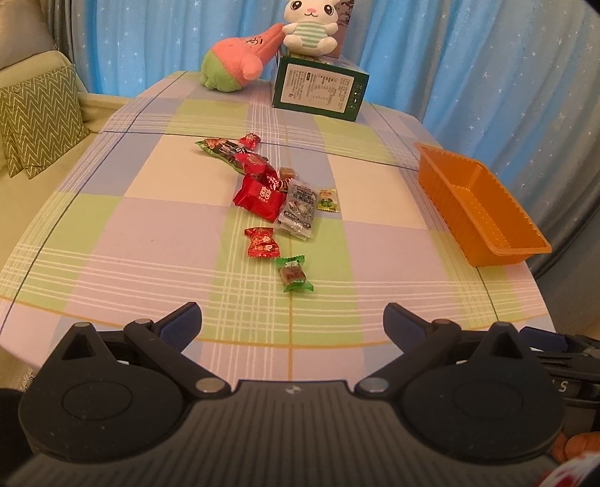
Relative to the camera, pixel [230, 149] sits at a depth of 40.0 cm.
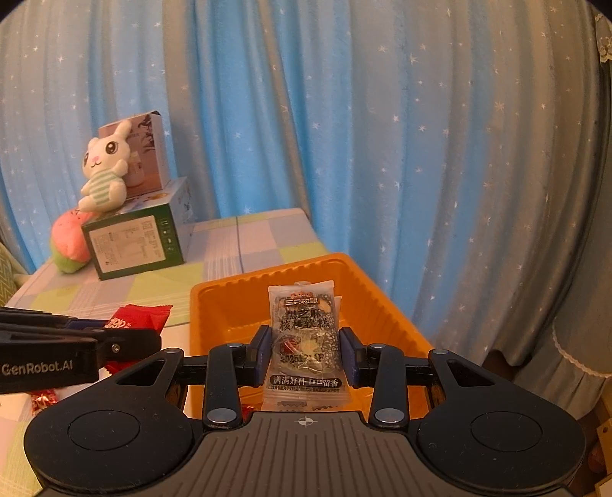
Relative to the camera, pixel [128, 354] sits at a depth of 12.1 cm.
